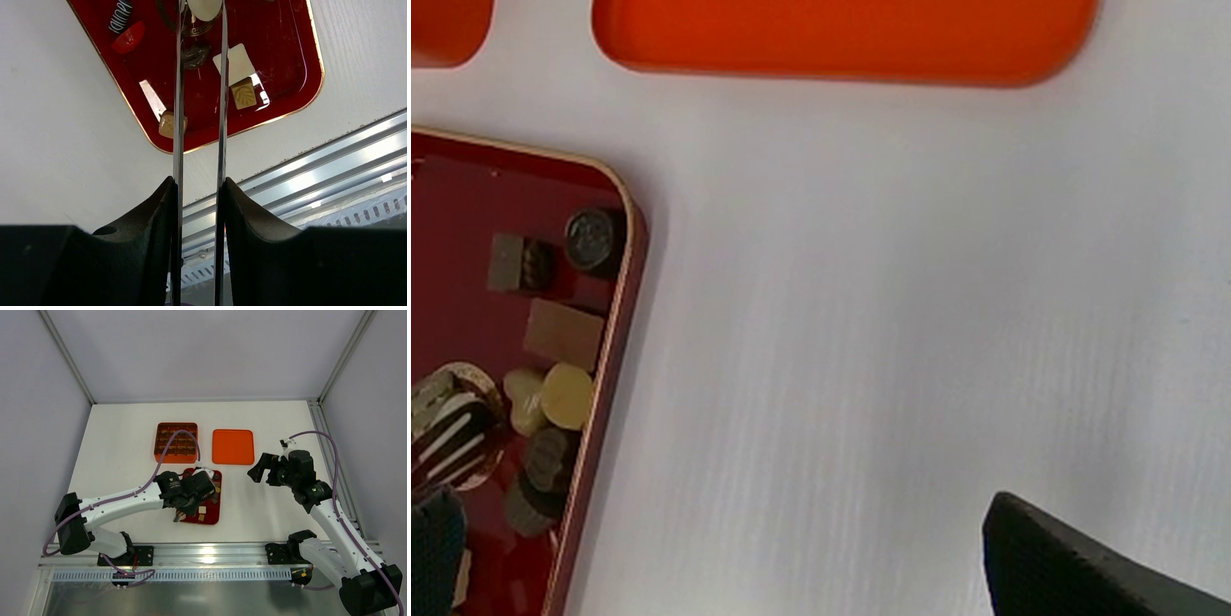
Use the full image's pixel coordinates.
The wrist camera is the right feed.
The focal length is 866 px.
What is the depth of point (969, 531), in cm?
27.4
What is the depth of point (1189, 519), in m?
0.24
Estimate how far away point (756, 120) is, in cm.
31.1
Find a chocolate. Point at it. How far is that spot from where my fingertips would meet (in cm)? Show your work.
Where the fingertips would meet: pixel (719, 510), depth ≈ 14.9 cm
Chocolate: pixel (564, 394), depth ≈ 32.8 cm
Ahead = object depth - fingertip depth = 32.8 - 14.9 = 17.9 cm
Right of the fingertips ≈ -6.2 cm
Down from the fingertips ≈ -2.2 cm
Distance = √(ahead² + right² + down²) = √(17.9² + (-6.2)² + (-2.2)²) = 19.1 cm
